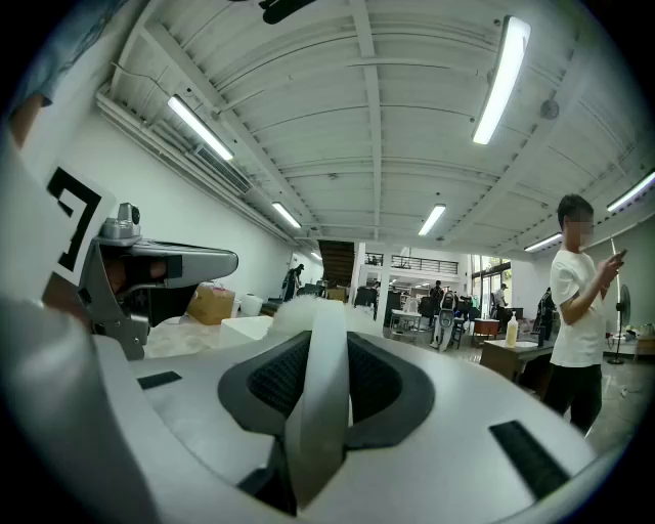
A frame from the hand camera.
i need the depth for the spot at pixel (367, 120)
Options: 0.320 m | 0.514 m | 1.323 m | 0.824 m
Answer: 1.323 m
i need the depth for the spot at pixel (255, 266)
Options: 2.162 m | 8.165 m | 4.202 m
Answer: 4.202 m
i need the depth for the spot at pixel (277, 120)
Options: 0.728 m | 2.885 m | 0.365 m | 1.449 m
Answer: 1.449 m
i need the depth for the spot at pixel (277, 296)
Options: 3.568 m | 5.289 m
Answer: 5.289 m
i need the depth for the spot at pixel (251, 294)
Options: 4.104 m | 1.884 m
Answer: 4.104 m
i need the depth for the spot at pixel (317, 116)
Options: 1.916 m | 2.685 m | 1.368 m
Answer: 1.368 m
